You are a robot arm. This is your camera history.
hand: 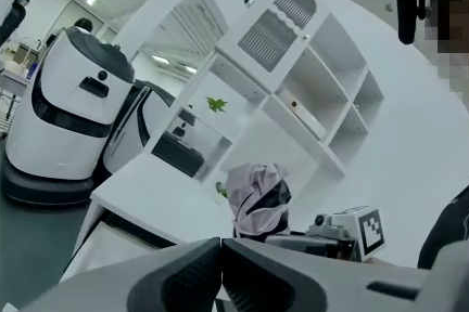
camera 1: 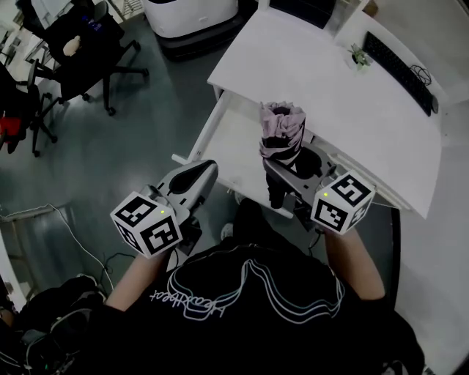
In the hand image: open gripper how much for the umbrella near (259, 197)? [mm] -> 84
